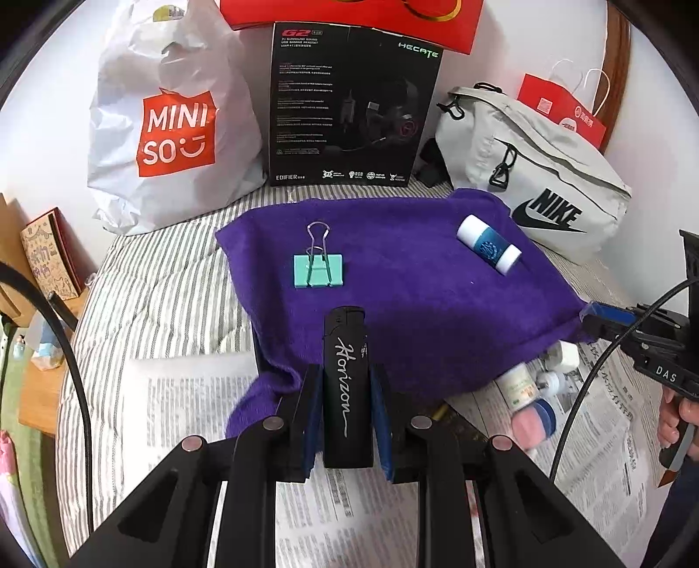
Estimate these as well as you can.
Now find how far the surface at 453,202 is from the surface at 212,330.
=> 0.304 meters.
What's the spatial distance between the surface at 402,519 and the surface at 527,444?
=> 0.111 meters.
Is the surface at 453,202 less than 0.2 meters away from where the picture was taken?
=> No.
